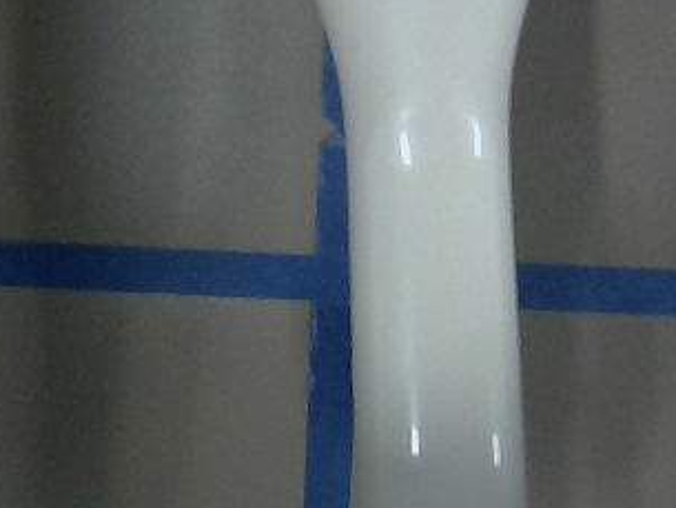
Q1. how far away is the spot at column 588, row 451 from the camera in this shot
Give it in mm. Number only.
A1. 222

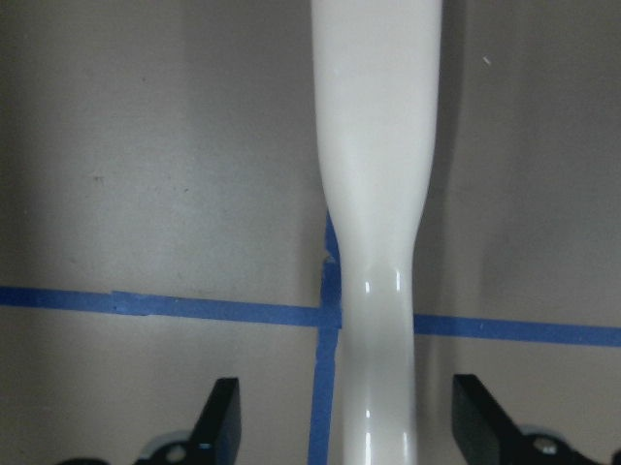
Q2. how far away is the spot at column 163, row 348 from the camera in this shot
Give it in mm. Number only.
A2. 217

